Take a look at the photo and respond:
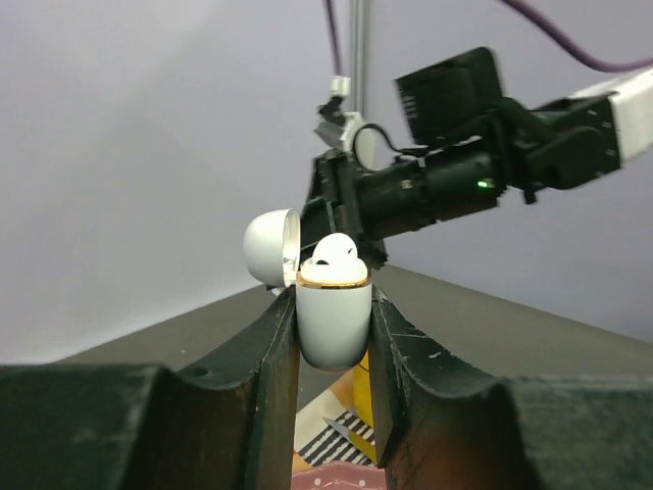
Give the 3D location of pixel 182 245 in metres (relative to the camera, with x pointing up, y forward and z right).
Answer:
(0.000, 0.776, -0.292)

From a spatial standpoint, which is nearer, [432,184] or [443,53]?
[432,184]

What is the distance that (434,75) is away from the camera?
0.921 feet

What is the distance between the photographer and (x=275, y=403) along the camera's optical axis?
0.08 meters

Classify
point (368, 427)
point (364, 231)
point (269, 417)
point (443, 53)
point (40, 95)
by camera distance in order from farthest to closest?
point (443, 53)
point (40, 95)
point (368, 427)
point (364, 231)
point (269, 417)

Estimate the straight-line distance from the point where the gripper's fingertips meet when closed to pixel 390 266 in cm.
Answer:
85.9

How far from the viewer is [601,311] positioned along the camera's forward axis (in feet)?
2.47

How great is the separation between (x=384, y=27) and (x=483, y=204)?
0.79 m

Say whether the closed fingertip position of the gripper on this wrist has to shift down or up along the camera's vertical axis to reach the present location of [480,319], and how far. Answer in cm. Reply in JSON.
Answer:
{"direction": "down", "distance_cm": 11.8}

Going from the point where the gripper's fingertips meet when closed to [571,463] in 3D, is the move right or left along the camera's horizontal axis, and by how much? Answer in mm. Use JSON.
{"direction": "right", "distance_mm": 17}

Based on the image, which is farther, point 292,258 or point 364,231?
point 364,231

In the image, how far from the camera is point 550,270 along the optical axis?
80.0cm

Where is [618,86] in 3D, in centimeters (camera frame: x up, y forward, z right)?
(12.0, 29.6, 21.5)

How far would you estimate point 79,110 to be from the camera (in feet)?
1.98

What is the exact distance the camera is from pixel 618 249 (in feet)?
2.33

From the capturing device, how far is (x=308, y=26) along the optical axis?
2.867ft

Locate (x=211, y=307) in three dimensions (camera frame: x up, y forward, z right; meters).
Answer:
(-0.123, 0.792, -0.239)

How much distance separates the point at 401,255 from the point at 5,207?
0.82 meters

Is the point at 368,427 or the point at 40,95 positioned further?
the point at 40,95

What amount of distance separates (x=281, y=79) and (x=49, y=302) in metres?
0.61

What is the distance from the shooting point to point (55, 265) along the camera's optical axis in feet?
2.06

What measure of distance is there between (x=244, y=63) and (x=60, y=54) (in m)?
0.32

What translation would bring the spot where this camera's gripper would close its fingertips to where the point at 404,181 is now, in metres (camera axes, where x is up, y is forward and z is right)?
(0.070, 0.166, 0.057)

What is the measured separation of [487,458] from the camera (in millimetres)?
37

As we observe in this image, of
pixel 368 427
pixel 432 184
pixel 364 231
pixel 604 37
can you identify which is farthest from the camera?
pixel 604 37

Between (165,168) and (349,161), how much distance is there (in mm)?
507

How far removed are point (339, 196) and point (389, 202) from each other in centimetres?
4.3
